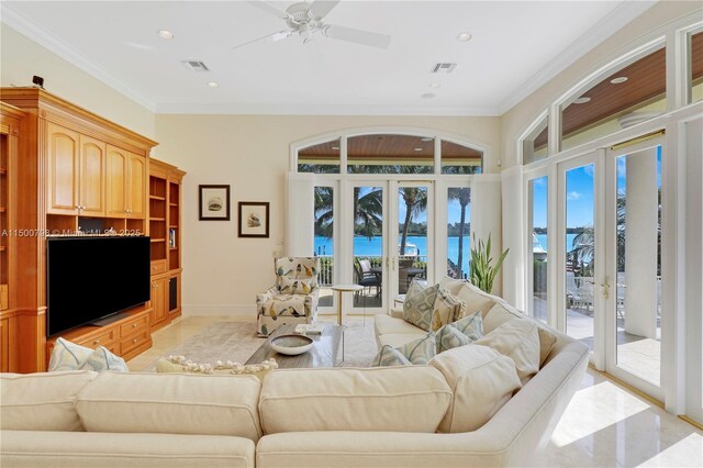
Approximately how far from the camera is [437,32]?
3.46 metres

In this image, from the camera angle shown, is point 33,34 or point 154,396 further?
point 33,34

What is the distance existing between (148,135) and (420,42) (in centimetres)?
431

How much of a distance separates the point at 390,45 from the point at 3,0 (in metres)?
3.53

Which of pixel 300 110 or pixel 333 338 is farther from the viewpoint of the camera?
pixel 300 110

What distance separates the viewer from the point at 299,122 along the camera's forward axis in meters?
5.69

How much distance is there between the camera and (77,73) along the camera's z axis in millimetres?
4059

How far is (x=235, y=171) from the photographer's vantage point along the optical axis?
5684 millimetres

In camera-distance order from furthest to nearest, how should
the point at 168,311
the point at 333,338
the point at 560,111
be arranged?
the point at 168,311
the point at 560,111
the point at 333,338

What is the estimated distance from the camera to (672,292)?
2617 millimetres

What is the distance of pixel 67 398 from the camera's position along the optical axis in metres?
1.10

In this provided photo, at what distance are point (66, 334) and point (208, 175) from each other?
319cm

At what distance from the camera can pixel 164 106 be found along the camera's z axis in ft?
18.3

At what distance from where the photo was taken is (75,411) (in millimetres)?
1096

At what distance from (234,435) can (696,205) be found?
329 centimetres

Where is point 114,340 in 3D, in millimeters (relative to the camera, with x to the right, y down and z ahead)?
(-2355, 1054, 3488)

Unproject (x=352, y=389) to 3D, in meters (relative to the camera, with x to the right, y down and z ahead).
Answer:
(0.00, 0.49, 1.11)

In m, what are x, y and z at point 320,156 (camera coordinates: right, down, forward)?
(-0.52, -1.29, 5.82)

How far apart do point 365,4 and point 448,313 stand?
2.74m

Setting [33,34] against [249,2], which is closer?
[249,2]

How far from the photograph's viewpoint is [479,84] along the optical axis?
473 centimetres

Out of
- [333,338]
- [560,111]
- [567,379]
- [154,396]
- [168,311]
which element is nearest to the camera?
[154,396]

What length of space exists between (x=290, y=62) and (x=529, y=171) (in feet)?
11.4
